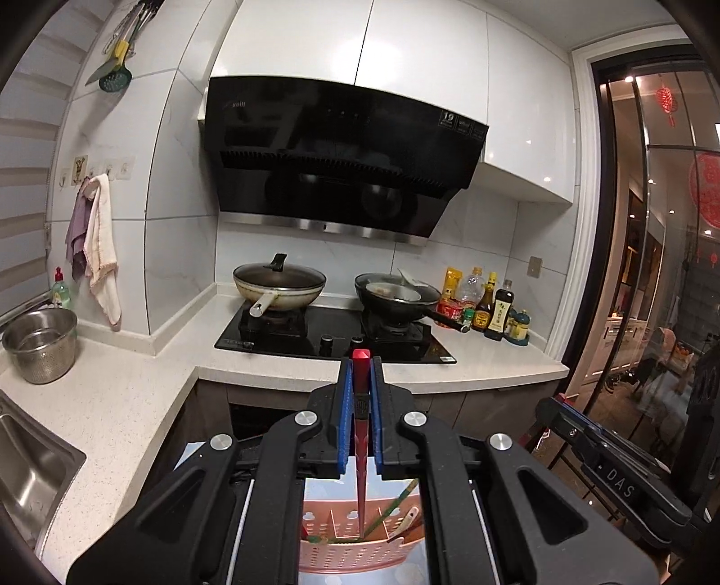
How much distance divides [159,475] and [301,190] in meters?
0.974

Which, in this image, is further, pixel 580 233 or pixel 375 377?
pixel 580 233

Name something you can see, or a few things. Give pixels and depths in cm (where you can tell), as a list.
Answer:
- lidded wok [279,284]: 83.8 cm
- red chopstick [361,432]
- white counter [473,356]: 93.2 cm
- pale utensil [407,518]: 29.0 cm
- pink perforated utensil basket [360,551]
- black pan [396,295]

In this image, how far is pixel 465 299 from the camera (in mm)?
1267

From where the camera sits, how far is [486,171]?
892mm

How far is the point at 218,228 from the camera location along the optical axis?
3.497 feet

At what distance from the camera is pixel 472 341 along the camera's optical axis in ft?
3.476

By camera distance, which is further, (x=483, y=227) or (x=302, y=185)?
(x=483, y=227)

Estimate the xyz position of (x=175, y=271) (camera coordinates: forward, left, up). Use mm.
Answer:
(713, 570, 63)

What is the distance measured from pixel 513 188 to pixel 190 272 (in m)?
1.333

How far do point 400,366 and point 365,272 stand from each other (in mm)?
539

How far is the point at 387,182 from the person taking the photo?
94.5 centimetres

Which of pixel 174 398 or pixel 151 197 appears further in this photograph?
pixel 151 197

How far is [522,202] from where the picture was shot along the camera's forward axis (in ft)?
4.052

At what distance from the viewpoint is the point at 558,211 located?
986 millimetres

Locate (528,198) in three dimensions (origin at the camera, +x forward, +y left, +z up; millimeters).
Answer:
(1124, -824, 459)

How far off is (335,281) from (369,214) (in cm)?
33.7

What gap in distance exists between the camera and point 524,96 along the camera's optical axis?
0.729 metres
